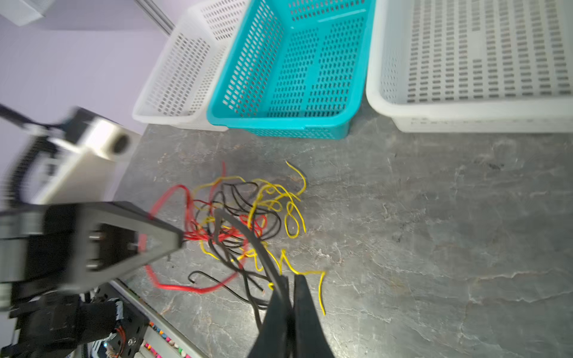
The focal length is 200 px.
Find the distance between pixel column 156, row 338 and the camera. I'd say 0.373 metres.
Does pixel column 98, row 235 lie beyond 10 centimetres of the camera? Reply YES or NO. YES.
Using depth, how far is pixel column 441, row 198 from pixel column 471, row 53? roughly 0.212 metres
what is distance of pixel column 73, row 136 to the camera Looks like 0.174 metres.
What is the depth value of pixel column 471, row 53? Pixel column 471, row 53 sits about 0.295 metres away.
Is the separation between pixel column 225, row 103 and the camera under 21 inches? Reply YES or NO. YES.
